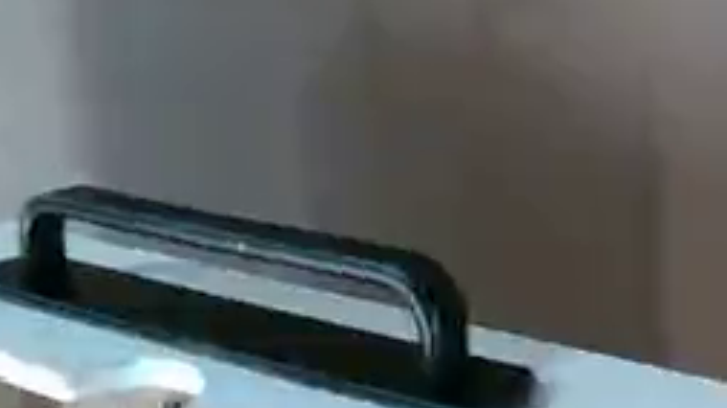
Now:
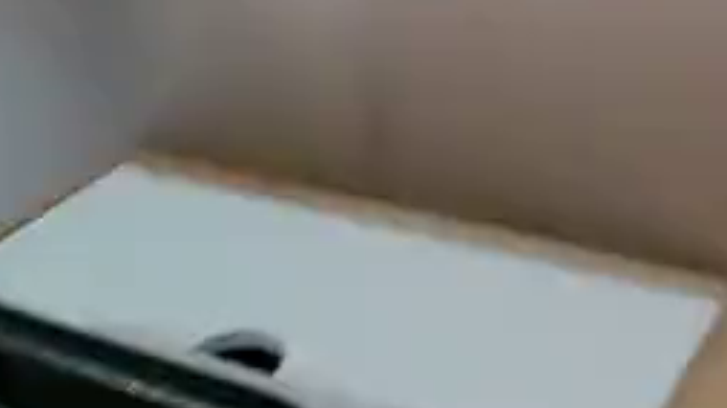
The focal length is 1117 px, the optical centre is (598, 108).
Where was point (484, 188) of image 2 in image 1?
out of view
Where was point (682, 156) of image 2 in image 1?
out of view
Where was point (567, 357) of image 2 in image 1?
out of view
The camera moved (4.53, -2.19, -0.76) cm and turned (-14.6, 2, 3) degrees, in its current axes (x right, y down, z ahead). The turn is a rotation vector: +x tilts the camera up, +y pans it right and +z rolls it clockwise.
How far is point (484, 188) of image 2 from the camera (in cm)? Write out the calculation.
Same point in image 1: out of view, so can't triangulate
Depth by eye ≈ 47.8 cm
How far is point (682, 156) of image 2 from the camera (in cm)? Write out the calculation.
Same point in image 1: out of view, so can't triangulate
Depth by eye ≈ 42.4 cm
